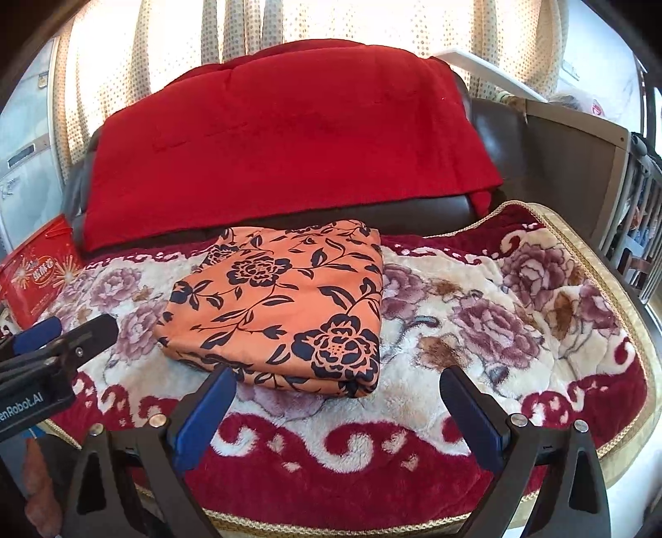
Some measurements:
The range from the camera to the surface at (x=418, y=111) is 47.8 cm.
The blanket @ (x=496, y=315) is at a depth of 34.9 cm.
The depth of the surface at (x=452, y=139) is 48.9 cm.
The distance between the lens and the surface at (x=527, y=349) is 28.8 cm.
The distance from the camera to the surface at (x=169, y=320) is 26.2 cm.
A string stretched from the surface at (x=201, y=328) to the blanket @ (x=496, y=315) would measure 41.7 cm.
